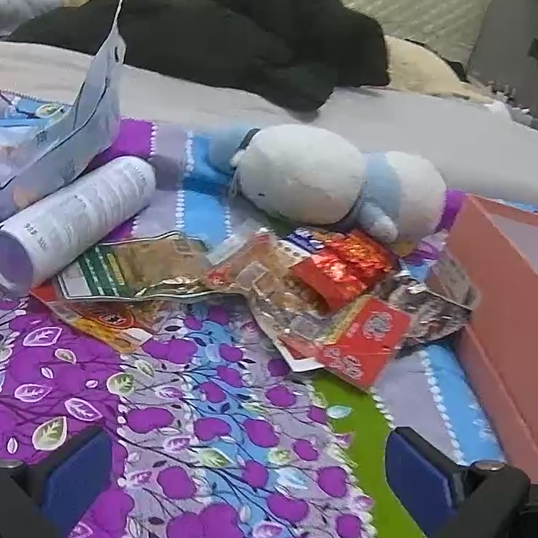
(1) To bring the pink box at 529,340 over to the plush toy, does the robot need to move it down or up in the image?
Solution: Up.
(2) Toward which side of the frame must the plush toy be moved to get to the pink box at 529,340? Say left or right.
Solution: Right.
